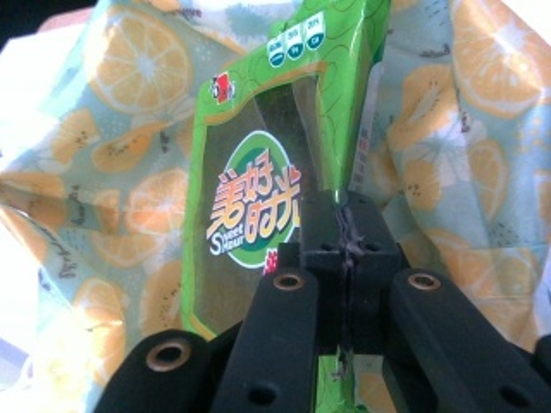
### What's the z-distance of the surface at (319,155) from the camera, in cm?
The camera is 11.5 cm from the surface at (319,155).

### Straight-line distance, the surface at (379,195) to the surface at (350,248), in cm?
~11.9 cm

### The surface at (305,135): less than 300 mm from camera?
Yes.

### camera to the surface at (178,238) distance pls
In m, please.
0.218 m.

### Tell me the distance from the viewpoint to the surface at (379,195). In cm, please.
It's 19.1 cm away.

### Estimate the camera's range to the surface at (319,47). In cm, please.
Looks like 11.3 cm.

